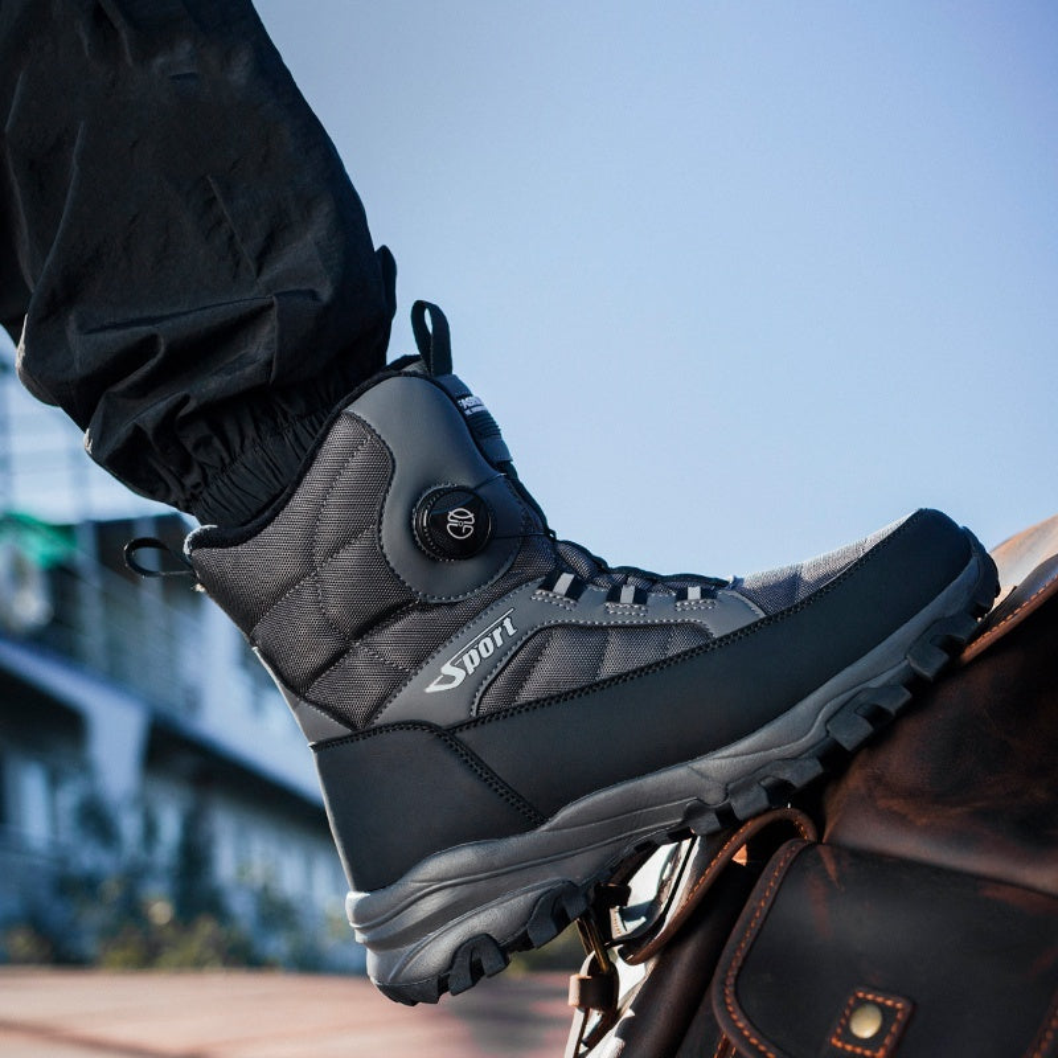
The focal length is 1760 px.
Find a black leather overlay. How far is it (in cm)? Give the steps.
Location: (718, 679)
Edges: (504, 778), (968, 556)
Size in the image = √((968 - 504)² + (778 - 556)²) = 514 px
Physical size ≈ 21.1 cm
Depth = focal length · physical size / size in the image = 1760 · 21.1 / 514 = 72.2 cm
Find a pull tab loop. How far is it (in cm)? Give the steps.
Location: (433, 337)
Edges: (422, 302), (443, 373)
Size in the image = √((443 - 422)² + (373 - 302)²) = 74 px
Physical size ≈ 3.2 cm
Depth = focal length · physical size / size in the image = 1760 · 3.2 / 74 = 76.1 cm
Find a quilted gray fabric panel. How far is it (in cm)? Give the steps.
Location: (343, 585)
Edges: (200, 548), (470, 619)
Size in the image = √((470 - 200)² + (619 - 548)²) = 279 px
Physical size ≈ 11.5 cm
Depth = focal length · physical size / size in the image = 1760 · 11.5 / 279 = 72.5 cm
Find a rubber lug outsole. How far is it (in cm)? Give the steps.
Location: (737, 800)
Edges: (398, 1001), (996, 589)
Size in the image = √((996 - 398)² + (1001 - 589)²) = 726 px
Physical size ≈ 28.7 cm
Depth = focal length · physical size / size in the image = 1760 · 28.7 / 726 = 69.6 cm
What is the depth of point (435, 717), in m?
0.727
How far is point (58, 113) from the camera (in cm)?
73.6
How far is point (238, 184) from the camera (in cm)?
72.7
